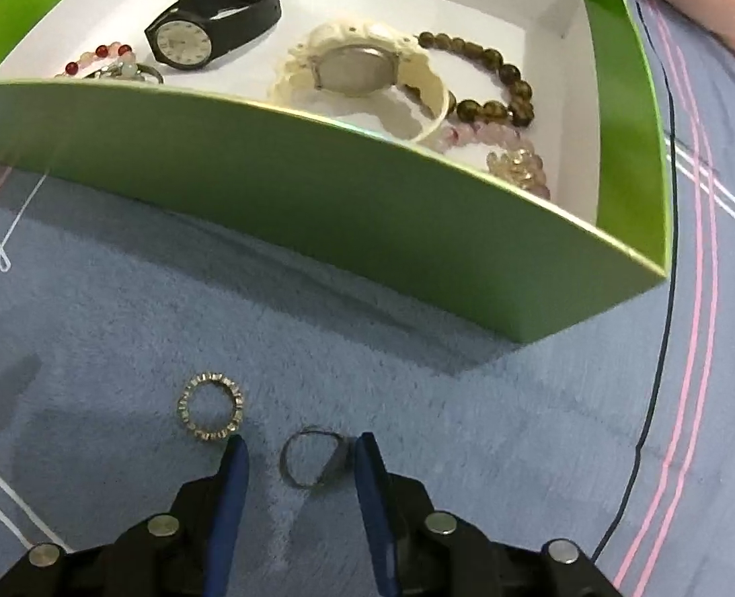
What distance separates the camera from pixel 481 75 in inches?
7.08

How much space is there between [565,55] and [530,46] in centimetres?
2.1

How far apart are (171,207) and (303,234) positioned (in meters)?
0.058

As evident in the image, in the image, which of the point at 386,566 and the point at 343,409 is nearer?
the point at 386,566

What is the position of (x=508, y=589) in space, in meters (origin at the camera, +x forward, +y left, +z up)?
(0.063, -0.030, -0.054)

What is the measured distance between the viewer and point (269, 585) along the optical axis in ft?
0.361

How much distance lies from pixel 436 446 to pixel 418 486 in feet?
0.131

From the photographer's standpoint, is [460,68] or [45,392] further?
[460,68]

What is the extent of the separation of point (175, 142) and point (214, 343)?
0.224ft

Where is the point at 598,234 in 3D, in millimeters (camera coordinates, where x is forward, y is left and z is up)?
(73, -46, 14)

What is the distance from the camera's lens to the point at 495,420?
134 millimetres

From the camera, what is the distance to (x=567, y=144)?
6.21 inches

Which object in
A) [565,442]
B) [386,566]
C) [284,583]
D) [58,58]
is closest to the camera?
[386,566]

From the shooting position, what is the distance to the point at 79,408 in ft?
0.395

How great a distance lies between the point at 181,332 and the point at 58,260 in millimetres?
68

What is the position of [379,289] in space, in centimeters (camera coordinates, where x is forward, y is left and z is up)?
(14.4, -0.4, 0.3)

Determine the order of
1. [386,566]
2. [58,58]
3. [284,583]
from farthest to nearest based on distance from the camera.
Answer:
[58,58]
[284,583]
[386,566]

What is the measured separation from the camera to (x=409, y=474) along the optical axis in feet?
0.416

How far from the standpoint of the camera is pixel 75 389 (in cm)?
12.2

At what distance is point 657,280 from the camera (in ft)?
0.245

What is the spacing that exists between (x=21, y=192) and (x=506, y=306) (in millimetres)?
214

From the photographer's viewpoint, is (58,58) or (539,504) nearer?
(539,504)

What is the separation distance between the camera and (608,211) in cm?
11.1
